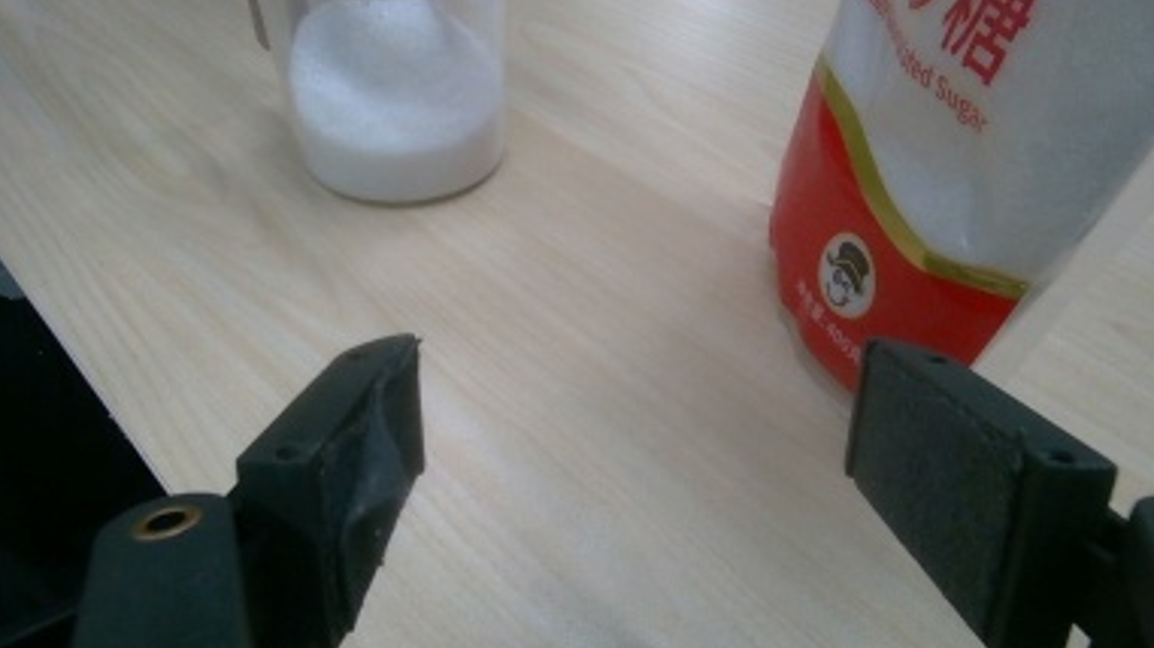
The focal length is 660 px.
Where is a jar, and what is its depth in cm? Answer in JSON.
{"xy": [392, 95], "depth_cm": 21.0}
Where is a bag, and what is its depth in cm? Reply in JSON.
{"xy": [937, 165], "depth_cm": 14.3}
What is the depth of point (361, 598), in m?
0.07
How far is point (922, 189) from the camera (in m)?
0.15
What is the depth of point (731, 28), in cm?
36.4
